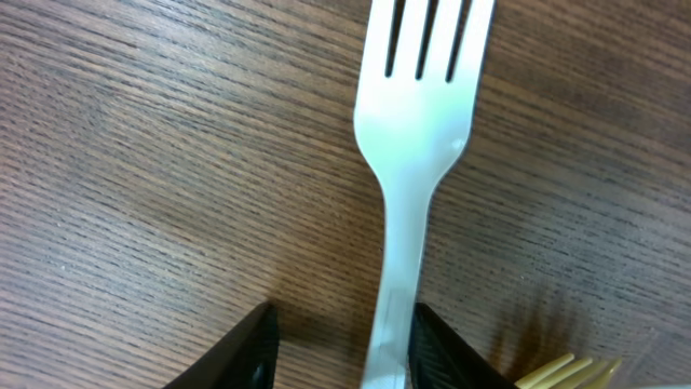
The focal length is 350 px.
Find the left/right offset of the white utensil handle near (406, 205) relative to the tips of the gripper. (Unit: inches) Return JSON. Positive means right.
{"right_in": 0.7}
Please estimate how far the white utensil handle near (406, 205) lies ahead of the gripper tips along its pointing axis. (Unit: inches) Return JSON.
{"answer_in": 0.4}
